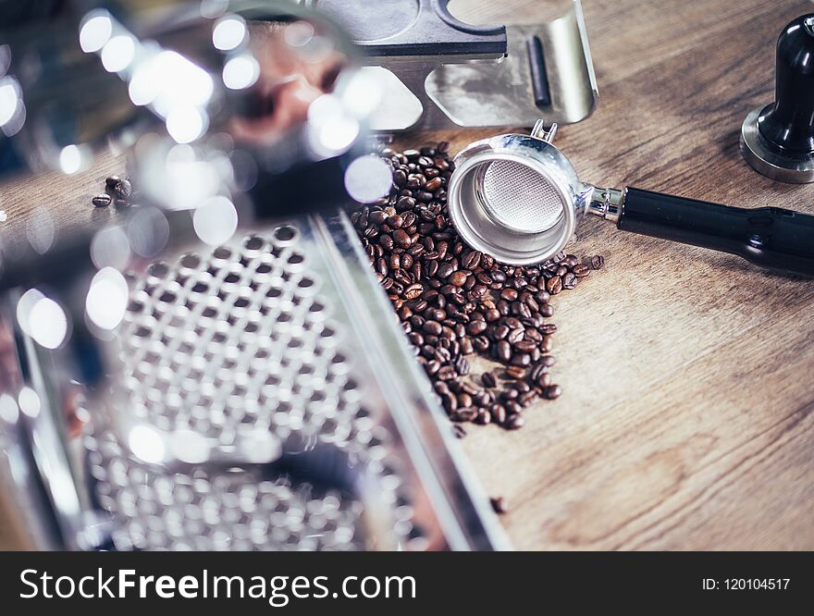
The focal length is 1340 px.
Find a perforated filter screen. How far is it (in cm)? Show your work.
Position in the image: (520, 197)
Edges: (484, 173), (556, 222)
Apparent span = √((556 − 484)² + (222 − 173)²) = 87 px
True span ≈ 4.6 cm
Depth = focal length × true span ÷ apparent span = 1340 × 4.6 ÷ 87 = 70.9 cm
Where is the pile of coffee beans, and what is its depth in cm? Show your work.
Position in the image: (464, 295)
Edges: (381, 151), (528, 403)
Apparent span = √((528 − 381)² + (403 − 151)²) = 292 px
True span ≈ 15.6 cm
Depth = focal length × true span ÷ apparent span = 1340 × 15.6 ÷ 292 = 71.6 cm
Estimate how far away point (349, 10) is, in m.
0.757
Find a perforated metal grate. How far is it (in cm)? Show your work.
Position in the image: (229, 386)
Edges: (238, 241), (243, 547)
Apparent span = √((243 − 238)² + (547 − 241)²) = 306 px
True span ≈ 14.5 cm
Depth = focal length × true span ÷ apparent span = 1340 × 14.5 ÷ 306 = 63.5 cm
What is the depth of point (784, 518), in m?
0.636
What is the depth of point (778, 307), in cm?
70.8
